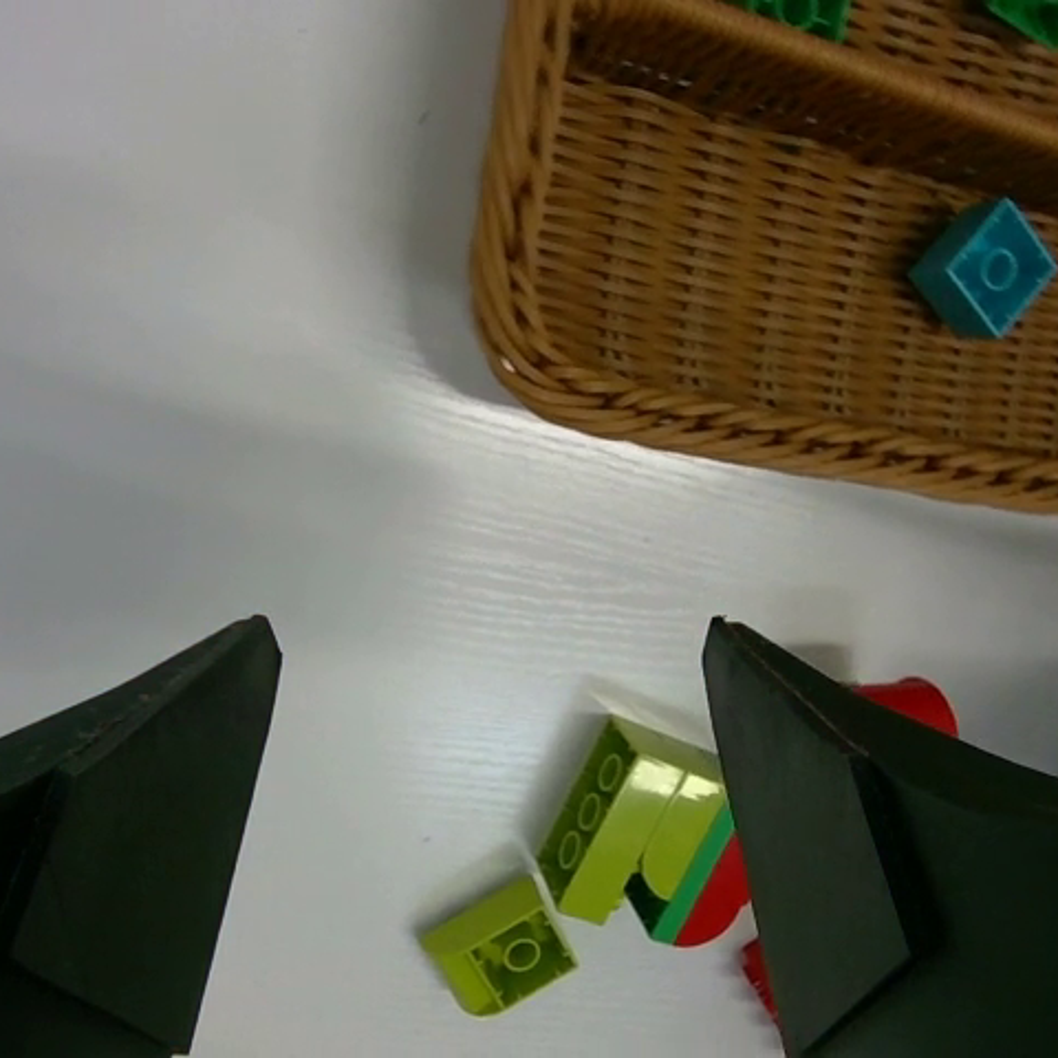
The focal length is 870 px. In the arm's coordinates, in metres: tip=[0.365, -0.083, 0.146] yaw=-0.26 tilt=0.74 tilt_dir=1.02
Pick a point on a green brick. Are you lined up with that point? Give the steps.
Green brick: at (501, 948)
Going straight down, the gripper lands at: (395, 521)
Offset right in the picture ≈ 0.030 m
Offset up in the picture ≈ -0.153 m
Picture right, in the arm's axes = (cos(yaw), sin(yaw)) = (cos(-0.26), sin(-0.26)) = (0.966, -0.257)
Picture up, in the arm's axes = (-sin(yaw), cos(yaw)) = (0.257, 0.966)
Move = offset right × picture right + offset up × picture up = 0.030 × (0.966, -0.257) + (-0.153) × (0.257, 0.966) = (-0.010, -0.156) m
New position = tip + move = (0.365, -0.083) + (-0.010, -0.156) = (0.355, -0.239) m
Distance to move = √((-0.010)² + (-0.156)²) = 0.156 m
Lined up (within 0.02 m)? 0.156 ≥ 0.02, so no
